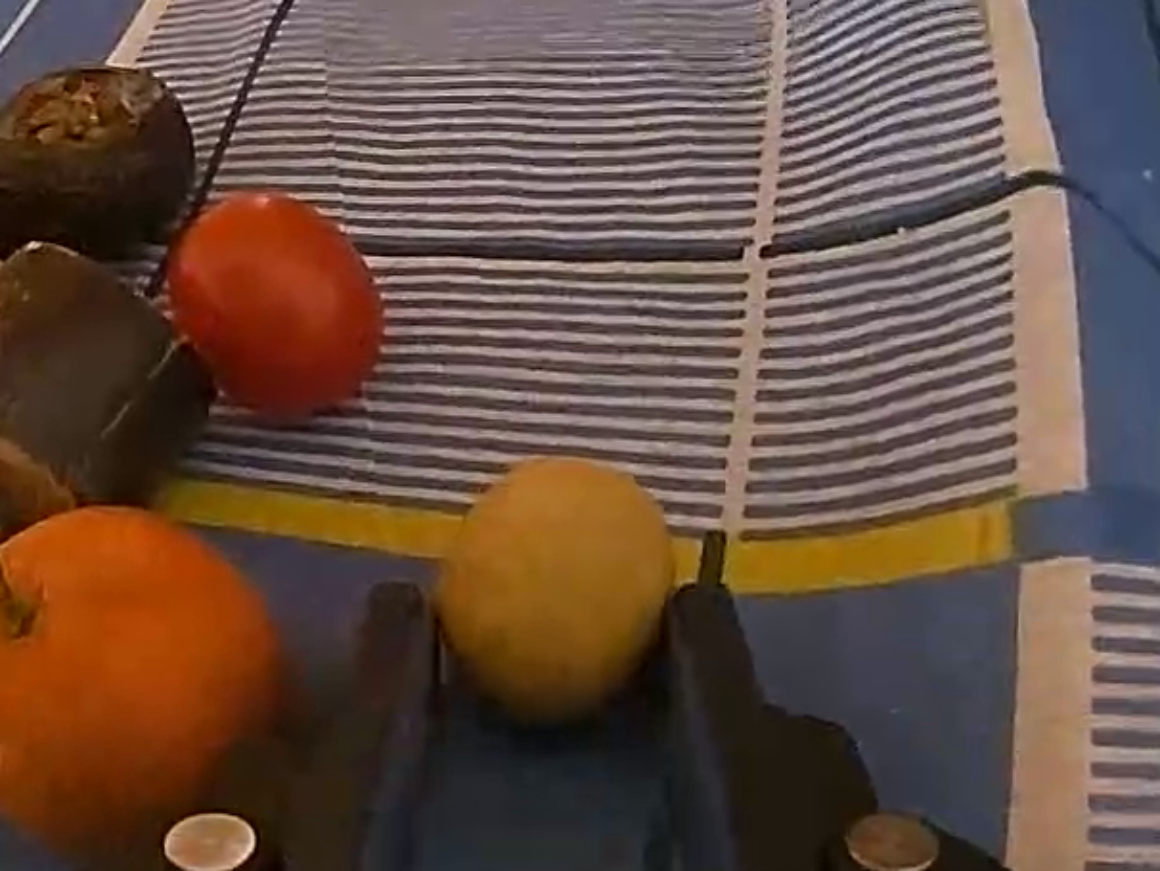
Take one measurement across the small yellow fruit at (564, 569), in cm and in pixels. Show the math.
Actual size ≈ 2.6 cm
Endpoints: (482, 692), (627, 476)
Size in pixels = √((627 − 482)² + (692 − 476)²) = 260 px
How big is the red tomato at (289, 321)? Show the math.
Actual size ≈ 3.0 cm
Endpoints: (208, 207), (345, 399)
Size in pixels = √((345 − 208)² + (399 − 207)²) = 236 px
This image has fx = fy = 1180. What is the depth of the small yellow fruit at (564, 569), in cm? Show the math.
Distance from the camera = focal length × actual size ÷ size in pixels = 1180 × 2.6 ÷ 260 = 11.8 cm
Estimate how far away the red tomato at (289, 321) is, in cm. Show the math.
Distance from the camera = focal length × actual size ÷ size in pixels = 1180 × 3.0 ÷ 236 = 15.0 cm
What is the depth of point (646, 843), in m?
0.112
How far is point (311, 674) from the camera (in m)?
0.132
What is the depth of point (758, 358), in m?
0.147
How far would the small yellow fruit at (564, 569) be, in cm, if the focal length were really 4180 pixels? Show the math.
Distance from the camera = focal length × actual size ÷ size in pixels = 4180 × 2.6 ÷ 260 = 41.8 cm
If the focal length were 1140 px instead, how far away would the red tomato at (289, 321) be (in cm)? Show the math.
Distance from the camera = focal length × actual size ÷ size in pixels = 1140 × 3.0 ÷ 236 = 14.5 cm
